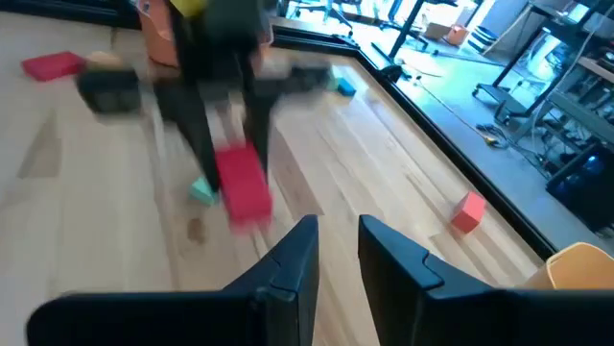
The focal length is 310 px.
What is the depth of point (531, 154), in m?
2.849
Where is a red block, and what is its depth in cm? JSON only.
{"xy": [52, 66], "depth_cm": 39.6}
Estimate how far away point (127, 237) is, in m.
0.289
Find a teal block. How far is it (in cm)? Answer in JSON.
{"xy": [197, 188], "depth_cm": 33.6}
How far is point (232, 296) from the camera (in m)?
0.035
